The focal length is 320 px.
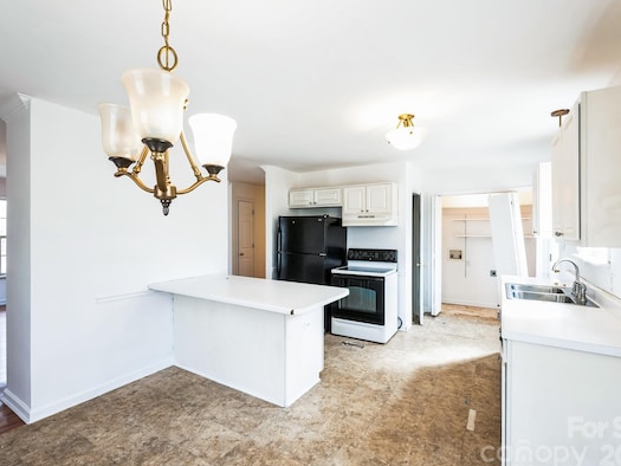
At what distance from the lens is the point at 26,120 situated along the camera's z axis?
2.34 m

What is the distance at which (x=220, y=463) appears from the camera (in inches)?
74.9

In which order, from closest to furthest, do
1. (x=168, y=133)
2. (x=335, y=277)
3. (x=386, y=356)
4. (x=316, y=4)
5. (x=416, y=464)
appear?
(x=168, y=133) < (x=316, y=4) < (x=416, y=464) < (x=386, y=356) < (x=335, y=277)

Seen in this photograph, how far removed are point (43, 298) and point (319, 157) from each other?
3.12 meters

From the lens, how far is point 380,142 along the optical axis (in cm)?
346

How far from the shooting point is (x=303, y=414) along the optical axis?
7.86 ft

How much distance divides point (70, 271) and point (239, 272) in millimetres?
4158

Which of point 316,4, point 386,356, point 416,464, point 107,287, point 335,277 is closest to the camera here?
point 316,4

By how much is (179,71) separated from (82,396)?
8.55 ft

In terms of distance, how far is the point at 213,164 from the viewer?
1263 millimetres

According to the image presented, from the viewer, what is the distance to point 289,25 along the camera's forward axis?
4.96ft

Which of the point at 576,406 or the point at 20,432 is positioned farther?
the point at 20,432

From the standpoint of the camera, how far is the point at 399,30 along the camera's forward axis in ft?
5.07

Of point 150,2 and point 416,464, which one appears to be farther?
point 416,464

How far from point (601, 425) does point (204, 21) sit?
2624 mm

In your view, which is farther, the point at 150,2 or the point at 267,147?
the point at 267,147

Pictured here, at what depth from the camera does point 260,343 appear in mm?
2656

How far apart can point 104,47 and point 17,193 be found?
151cm

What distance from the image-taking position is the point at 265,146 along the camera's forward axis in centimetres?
362

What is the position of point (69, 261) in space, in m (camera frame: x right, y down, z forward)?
(-1.89, 0.23, 2.50)

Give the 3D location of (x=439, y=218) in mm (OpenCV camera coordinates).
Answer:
(2062, -237, 5077)

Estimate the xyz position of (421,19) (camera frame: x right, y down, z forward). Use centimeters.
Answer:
(51, -99, 147)

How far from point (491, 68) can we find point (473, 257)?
4.63m
